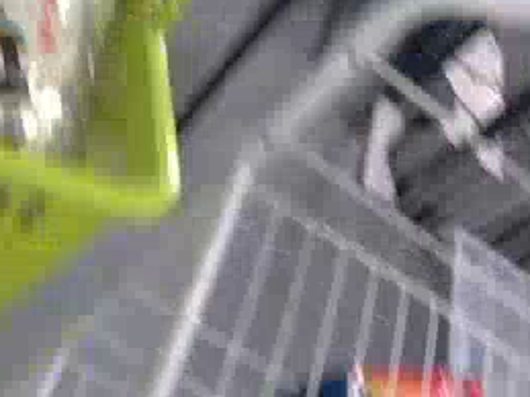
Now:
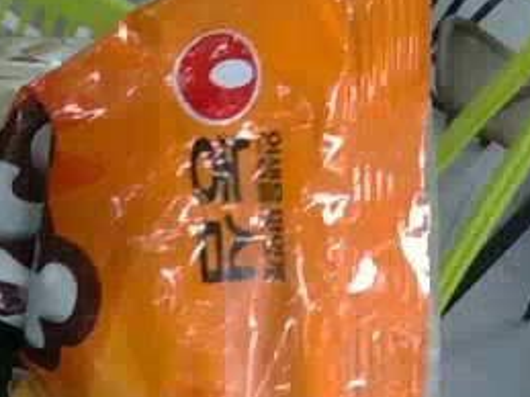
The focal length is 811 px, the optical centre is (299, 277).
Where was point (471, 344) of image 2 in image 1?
[258, 106]
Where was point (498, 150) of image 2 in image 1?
out of view
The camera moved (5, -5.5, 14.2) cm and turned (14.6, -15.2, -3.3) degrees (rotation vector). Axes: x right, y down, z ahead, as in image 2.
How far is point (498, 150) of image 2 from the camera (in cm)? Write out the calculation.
Same point in image 1: out of view, so can't triangulate
Depth by eye ≈ 245.6 cm
